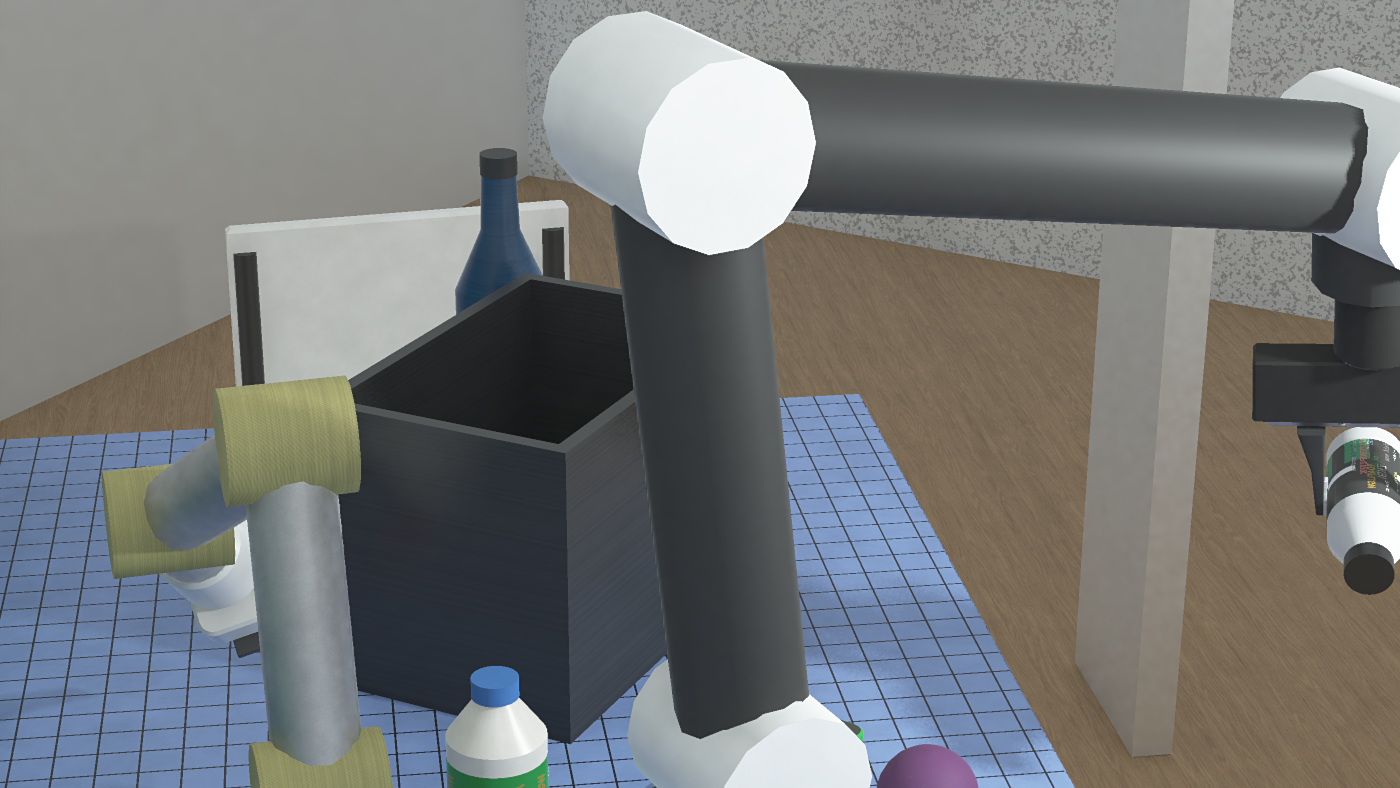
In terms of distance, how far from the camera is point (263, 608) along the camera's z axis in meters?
1.431

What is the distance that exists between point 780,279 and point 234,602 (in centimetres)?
383.1

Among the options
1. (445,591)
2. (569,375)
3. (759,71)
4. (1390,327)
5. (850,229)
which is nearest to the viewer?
(759,71)

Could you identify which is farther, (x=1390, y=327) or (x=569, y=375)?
(x=569, y=375)

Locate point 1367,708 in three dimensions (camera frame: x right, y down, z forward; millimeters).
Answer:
(973, 459, 3763)

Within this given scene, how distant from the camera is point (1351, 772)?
11.792 feet

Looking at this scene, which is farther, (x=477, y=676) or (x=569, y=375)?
(x=569, y=375)

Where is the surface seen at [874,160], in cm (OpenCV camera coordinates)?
(8.7, -11.7, 129.4)

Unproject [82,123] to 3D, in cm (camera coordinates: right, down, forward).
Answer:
(-114.4, -50.1, 478.3)

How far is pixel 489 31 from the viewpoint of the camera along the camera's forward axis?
19.338 feet

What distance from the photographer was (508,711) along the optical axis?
62.95 inches

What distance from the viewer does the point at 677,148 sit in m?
1.222

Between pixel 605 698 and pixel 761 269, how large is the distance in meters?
0.605

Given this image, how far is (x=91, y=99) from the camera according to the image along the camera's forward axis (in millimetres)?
4791

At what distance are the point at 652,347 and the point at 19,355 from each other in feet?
12.036

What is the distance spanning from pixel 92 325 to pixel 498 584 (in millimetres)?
3315

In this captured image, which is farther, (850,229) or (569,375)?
(850,229)

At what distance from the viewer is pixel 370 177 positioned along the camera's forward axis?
5.602 meters

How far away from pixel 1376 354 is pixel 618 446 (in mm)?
523

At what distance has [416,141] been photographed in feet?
18.787

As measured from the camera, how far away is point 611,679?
1.833 meters

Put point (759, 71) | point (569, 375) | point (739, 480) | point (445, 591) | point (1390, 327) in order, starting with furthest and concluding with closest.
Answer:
point (569, 375), point (445, 591), point (1390, 327), point (739, 480), point (759, 71)

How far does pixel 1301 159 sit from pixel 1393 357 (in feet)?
0.577
